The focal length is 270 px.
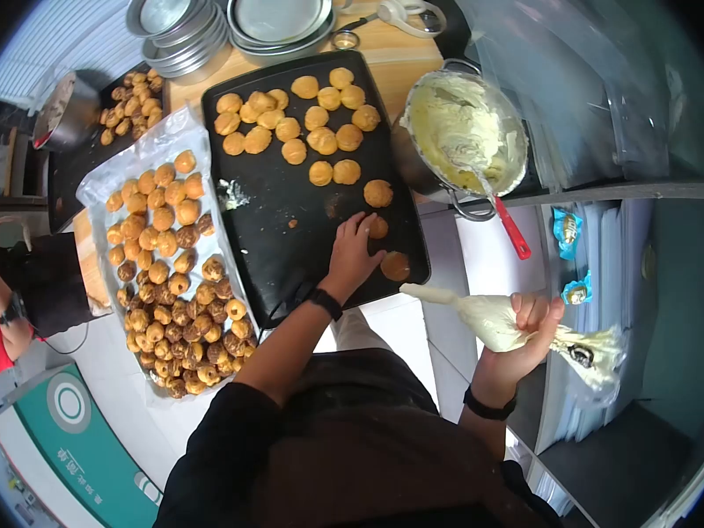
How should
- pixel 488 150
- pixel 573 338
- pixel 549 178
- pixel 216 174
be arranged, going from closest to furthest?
pixel 573 338 → pixel 549 178 → pixel 488 150 → pixel 216 174

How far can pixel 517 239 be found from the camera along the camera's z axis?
322mm

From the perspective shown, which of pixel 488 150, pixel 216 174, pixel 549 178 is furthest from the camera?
pixel 216 174

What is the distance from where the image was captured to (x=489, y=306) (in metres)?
0.267

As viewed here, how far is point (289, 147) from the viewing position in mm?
526

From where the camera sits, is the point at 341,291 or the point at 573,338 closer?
the point at 573,338

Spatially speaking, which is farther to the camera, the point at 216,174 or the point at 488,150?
the point at 216,174

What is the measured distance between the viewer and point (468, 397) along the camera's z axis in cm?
31.4

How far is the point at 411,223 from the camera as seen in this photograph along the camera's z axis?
583 millimetres

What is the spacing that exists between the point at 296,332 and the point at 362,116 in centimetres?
46.0

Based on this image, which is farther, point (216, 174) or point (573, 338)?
point (216, 174)

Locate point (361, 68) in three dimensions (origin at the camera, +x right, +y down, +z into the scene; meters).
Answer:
(0.023, -0.485, 0.542)

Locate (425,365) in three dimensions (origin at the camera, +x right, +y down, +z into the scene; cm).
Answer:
(77.7, 106.7, 265.6)

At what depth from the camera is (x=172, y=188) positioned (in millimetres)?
505

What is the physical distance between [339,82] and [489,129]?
342 millimetres

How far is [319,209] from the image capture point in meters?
0.581

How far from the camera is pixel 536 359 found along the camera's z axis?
23.8 centimetres

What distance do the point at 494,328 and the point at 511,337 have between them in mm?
26

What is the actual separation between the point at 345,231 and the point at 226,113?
396mm

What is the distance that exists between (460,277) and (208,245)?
2.354 feet

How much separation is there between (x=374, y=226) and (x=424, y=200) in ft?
0.462

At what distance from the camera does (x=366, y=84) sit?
0.547 meters

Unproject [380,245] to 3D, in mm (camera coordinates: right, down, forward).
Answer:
(67, -44, 629)
